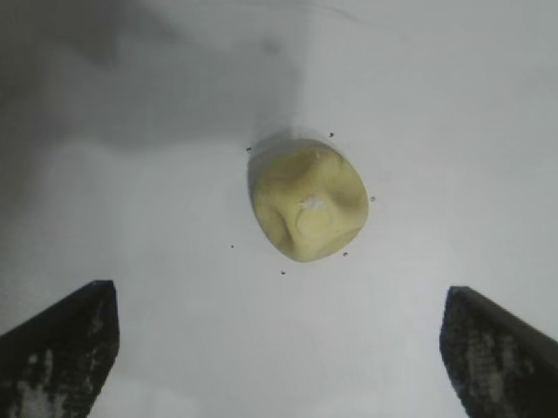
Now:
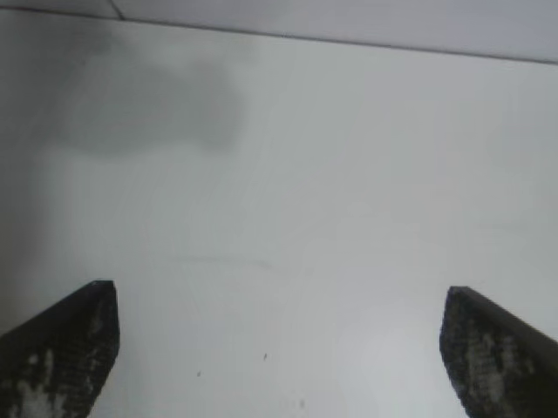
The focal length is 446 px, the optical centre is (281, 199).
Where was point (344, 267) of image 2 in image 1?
[430, 28]
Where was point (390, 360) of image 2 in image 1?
[475, 152]
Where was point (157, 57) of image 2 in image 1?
out of view
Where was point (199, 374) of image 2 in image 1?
[236, 153]
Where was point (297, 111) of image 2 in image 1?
out of view
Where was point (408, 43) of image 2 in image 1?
out of view
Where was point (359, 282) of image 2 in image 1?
[447, 49]
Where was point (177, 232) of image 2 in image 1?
out of view
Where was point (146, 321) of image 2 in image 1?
[172, 84]
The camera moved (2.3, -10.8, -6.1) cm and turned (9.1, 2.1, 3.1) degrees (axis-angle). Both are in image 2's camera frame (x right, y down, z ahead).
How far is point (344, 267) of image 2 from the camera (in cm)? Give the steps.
Same point in image 1: (430, 28)
Lens distortion: small
Corrected for the turn = (430, 28) rotated by (-9.1, -2.1, -3.1) degrees = (399, 100)
Parallax in y = 100 - 267 = -167 px
Pixels from centre = 100 - 199 = -99 px
Depth = (focal length × move down - pixels from centre × move ahead) / parallax = (446 × (-10.8) - (-99) × (-6.1)) / (-167) = (-4816.8 - 603.9) / (-167) = -5420.7 / (-167) = 32.5 cm
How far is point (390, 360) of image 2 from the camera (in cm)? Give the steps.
Same point in image 1: (475, 152)
Lens distortion: small
Corrected for the turn = (475, 152) rotated by (-9.1, -2.1, -3.1) degrees = (454, 213)
Parallax in y = 213 - 360 = -147 px
Pixels from centre = 213 - 199 = 14 px
Depth = (focal length × move down - pixels from centre × move ahead) / parallax = (446 × (-10.8) - 14 × (-6.1)) / (-147) = (-4816.8 - (-85.4)) / (-147) = -4731.4 / (-147) = 32.2 cm
